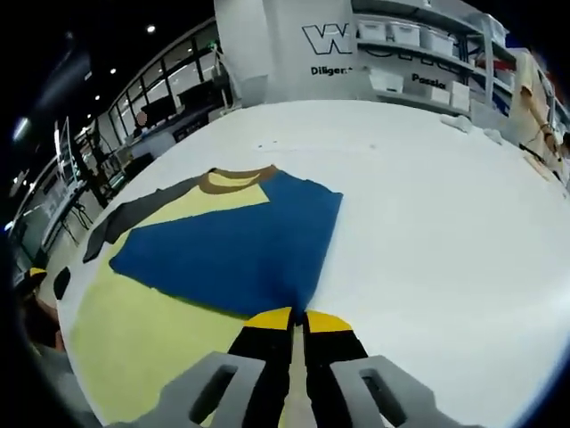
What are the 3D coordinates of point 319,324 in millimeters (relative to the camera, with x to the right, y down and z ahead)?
(12, 52, 86)

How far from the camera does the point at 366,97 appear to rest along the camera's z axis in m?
1.086

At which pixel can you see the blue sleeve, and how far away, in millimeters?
(236, 250), 171 millimeters

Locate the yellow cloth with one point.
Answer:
(134, 339)

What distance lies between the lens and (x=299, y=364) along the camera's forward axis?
0.325ft

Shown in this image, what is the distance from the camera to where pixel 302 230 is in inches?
7.01

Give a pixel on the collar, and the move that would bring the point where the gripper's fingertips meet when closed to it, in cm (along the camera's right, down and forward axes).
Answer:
[233, 178], offset (-10.7, -12.4, 14.9)

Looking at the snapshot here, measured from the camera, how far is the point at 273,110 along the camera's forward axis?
68.0cm

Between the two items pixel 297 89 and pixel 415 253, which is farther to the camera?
pixel 297 89

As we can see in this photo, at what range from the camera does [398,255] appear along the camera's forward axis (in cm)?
15.0

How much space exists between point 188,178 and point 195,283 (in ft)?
0.809

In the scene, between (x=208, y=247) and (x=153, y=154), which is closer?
(x=208, y=247)

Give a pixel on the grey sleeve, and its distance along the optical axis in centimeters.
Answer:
(134,218), 25.9 centimeters

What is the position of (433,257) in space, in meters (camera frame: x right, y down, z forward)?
(0.130, 0.032, 0.140)

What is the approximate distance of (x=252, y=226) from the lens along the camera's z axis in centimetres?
19.2

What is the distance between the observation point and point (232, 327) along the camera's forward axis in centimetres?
12.3

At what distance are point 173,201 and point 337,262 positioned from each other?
0.276 metres

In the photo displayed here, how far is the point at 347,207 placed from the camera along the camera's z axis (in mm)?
202

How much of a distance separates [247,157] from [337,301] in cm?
30.6

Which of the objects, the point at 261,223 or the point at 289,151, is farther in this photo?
the point at 289,151

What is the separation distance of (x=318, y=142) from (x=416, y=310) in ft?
1.084
